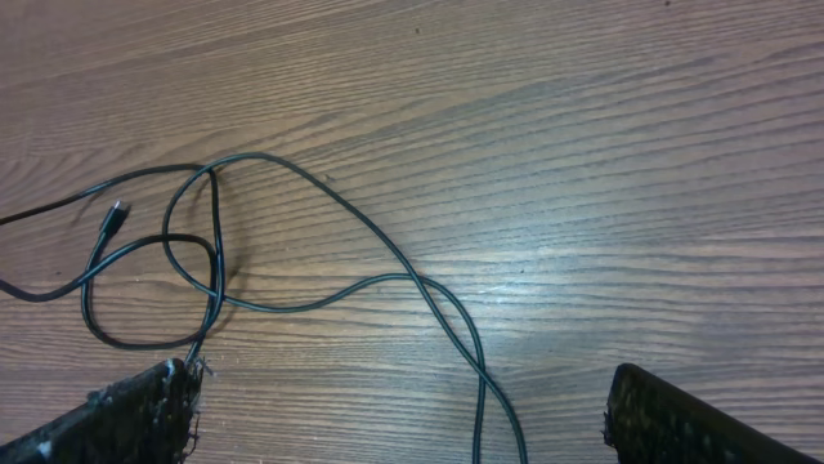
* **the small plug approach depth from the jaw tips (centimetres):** 26
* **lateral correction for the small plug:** left
